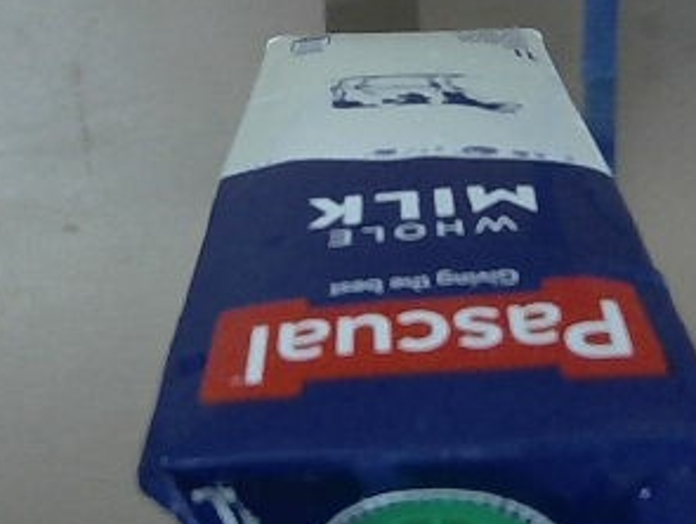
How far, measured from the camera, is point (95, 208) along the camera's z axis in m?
0.349

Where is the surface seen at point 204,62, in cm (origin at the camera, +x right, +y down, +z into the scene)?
(-4.4, -6.1, 33.0)

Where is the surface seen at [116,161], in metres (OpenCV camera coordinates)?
(-0.072, -0.032, 0.343)

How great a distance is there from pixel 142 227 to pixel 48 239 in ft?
0.101

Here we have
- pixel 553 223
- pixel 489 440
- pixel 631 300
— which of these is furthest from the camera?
pixel 553 223

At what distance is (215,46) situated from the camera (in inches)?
12.90

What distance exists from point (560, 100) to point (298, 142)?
0.188ft

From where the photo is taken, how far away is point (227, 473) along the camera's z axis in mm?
127

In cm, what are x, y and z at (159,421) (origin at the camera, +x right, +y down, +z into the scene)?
(-2.3, 1.9, 13.5)

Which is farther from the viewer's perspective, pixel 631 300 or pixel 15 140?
pixel 15 140

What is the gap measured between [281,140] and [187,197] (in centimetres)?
14.3

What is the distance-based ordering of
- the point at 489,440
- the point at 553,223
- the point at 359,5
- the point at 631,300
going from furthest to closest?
the point at 359,5, the point at 553,223, the point at 631,300, the point at 489,440

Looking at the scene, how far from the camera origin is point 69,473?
387mm

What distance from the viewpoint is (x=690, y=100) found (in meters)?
0.332

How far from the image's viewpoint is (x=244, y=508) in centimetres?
12.9

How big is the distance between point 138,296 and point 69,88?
72mm

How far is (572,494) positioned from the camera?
4.96 inches

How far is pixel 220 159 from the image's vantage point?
0.342 metres

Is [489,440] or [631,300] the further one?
[631,300]

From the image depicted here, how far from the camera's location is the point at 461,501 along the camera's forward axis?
0.127m

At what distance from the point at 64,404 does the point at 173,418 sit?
25.5 cm

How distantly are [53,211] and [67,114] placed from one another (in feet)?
0.107

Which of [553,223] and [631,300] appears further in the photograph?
[553,223]
